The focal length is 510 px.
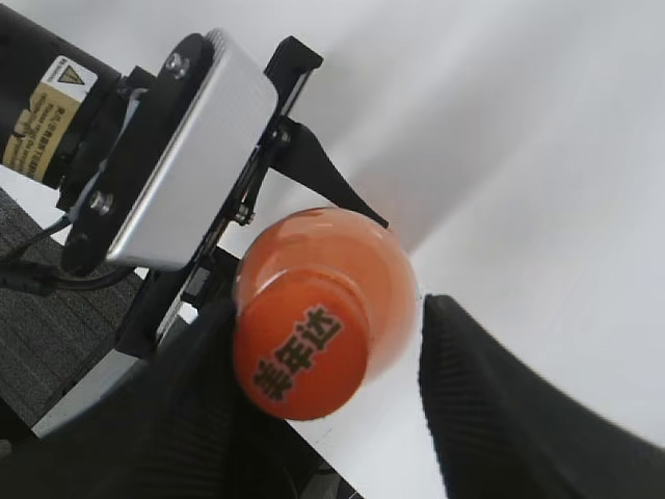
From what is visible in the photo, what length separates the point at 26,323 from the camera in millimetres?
1172

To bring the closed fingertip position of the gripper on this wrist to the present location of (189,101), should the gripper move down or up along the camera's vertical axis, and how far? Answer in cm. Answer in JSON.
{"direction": "up", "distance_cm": 6.2}

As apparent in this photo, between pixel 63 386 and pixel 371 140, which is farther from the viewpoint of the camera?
pixel 63 386

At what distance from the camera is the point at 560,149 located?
33.0cm

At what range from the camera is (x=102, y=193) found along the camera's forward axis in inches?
5.72

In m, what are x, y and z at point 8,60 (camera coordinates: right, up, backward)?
(-0.117, 0.061, -0.184)

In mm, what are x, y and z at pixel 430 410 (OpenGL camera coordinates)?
(21, -39, -111)

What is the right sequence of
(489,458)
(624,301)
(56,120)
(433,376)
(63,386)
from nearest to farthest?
(489,458) → (433,376) → (56,120) → (624,301) → (63,386)

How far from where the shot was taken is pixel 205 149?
5.77 inches

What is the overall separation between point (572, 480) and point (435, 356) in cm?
4.8

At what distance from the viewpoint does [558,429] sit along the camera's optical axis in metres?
0.07

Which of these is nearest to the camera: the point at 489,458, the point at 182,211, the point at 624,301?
the point at 489,458

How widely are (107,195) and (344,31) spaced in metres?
0.24

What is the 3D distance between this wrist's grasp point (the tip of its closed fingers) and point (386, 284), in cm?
2.8

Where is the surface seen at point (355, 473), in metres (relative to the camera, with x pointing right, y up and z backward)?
(0.014, -0.168, -0.354)

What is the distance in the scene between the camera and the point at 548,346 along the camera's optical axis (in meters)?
0.34

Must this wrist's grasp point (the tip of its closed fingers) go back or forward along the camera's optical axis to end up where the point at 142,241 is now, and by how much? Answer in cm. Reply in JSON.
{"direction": "forward", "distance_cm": 2.4}

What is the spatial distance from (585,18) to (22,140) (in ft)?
1.05

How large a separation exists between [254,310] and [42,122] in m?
0.13

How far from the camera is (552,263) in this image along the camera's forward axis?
0.33 m

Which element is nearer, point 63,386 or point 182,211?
point 182,211

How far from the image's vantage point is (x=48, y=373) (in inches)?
46.20

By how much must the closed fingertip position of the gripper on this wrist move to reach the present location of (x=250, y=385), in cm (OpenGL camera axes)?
(-1.7, -0.7, 1.3)

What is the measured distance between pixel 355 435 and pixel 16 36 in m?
0.30

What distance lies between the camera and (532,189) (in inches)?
13.12

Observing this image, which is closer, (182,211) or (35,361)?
(182,211)

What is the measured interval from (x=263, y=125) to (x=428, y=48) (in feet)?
0.72
